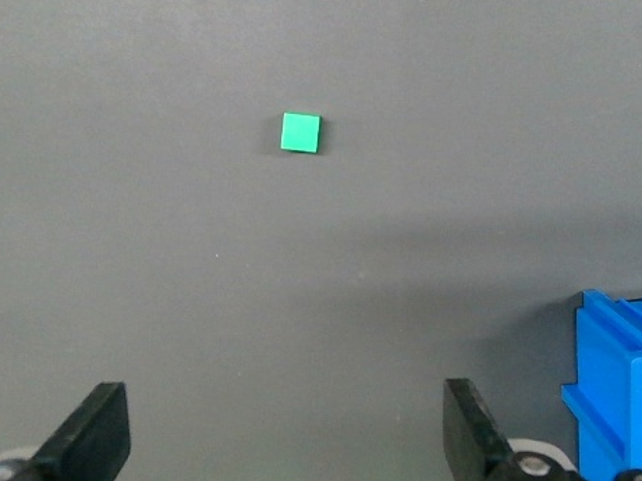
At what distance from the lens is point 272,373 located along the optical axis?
2.074 ft

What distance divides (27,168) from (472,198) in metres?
0.476

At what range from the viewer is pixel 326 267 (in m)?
0.596

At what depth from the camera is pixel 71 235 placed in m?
0.589

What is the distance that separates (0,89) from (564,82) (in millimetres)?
579

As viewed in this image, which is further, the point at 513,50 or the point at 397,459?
the point at 397,459

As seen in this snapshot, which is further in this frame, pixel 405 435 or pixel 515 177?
pixel 405 435

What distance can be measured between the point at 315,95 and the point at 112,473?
0.456 meters

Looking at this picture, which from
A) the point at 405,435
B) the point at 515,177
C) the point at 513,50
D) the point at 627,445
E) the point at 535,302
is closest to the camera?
the point at 627,445

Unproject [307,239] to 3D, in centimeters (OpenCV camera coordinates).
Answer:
(-1.5, -0.1, 58.8)

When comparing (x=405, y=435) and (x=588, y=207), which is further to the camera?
(x=405, y=435)

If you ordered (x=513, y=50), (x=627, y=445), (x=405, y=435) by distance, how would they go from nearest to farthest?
1. (x=627, y=445)
2. (x=513, y=50)
3. (x=405, y=435)

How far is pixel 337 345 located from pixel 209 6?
38.7 centimetres

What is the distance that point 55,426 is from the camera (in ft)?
2.147

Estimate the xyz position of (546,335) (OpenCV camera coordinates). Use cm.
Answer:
(25.5, 10.8, 61.4)

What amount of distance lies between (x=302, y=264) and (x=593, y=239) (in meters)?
0.317

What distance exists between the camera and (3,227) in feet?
1.927

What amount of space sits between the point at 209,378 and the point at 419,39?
1.445 ft

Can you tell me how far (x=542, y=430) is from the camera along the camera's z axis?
0.647m

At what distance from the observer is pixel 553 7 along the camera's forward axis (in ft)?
1.699

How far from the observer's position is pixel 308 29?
527mm

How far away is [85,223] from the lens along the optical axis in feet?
1.920

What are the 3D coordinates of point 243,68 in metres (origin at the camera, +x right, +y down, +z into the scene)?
(-0.079, -0.174, 0.539)
